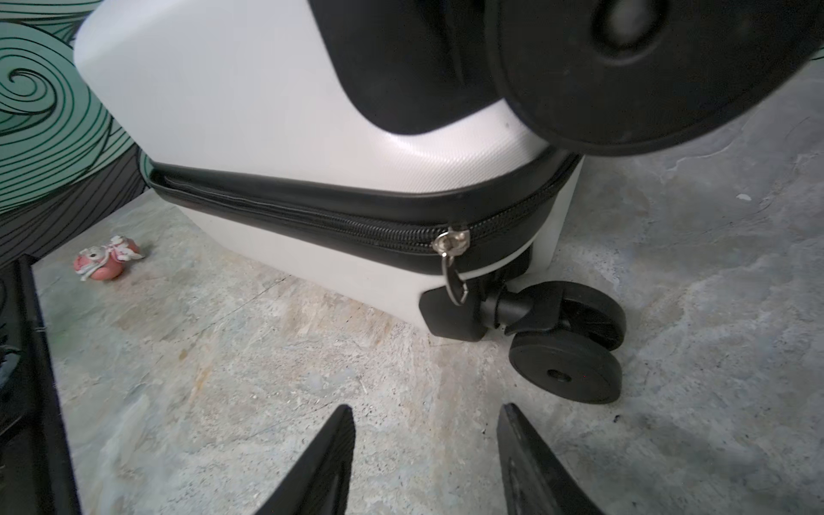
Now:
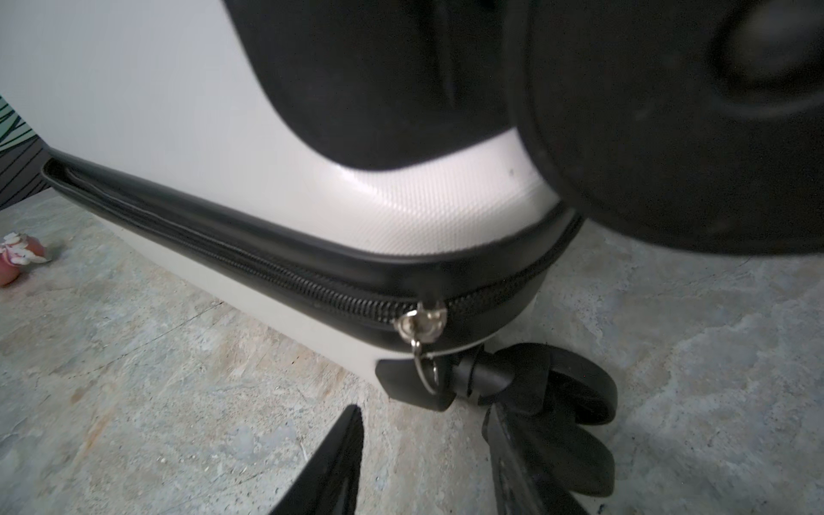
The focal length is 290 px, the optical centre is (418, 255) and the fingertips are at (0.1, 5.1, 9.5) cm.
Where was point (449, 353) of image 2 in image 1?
[475, 276]
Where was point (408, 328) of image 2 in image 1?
[443, 246]
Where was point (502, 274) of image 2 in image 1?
[512, 205]
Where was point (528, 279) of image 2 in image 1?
[534, 211]
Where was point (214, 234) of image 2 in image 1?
[293, 205]
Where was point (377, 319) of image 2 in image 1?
[419, 245]
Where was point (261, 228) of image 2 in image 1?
[333, 191]
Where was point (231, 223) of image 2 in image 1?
[307, 192]
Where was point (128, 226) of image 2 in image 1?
[220, 213]
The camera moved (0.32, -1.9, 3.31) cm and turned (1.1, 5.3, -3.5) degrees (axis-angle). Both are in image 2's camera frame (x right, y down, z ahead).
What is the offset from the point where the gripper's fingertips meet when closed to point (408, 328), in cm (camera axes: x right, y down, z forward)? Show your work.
Same point in image 1: (443, 246)
Lens distortion: small, but non-square pixels can throw off triangulation
Estimated depth: about 8.5 cm
Right of the camera = (x - centre x) * depth / focal length = (408 - 418) * 8.5 / 290 = -0.3 cm
Down from the camera = (y - centre y) * depth / focal length = (328 - 255) * 8.5 / 290 = 2.1 cm
From the fingertips = (right, down, depth) - fingertips = (-0.3, 2.1, 8.5) - (0.1, 5.1, 9.5) = (-0.4, -3.0, -1.0) cm
Between the fingers? no
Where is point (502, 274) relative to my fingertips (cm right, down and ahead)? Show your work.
Same point in image 1: (512, 205)
Lens distortion: small, but non-square pixels can throw off triangulation
Estimated depth: about 8.1 cm
Right of the camera = (x - centre x) * depth / focal length = (502 - 418) * 8.1 / 290 = 2.3 cm
Down from the camera = (y - centre y) * depth / focal length = (274 - 255) * 8.1 / 290 = 0.5 cm
From the fingertips = (right, down, depth) - fingertips = (2.3, 0.5, 8.1) - (0.1, 5.1, 9.5) = (2.2, -4.6, -1.4) cm
Between the fingers? no
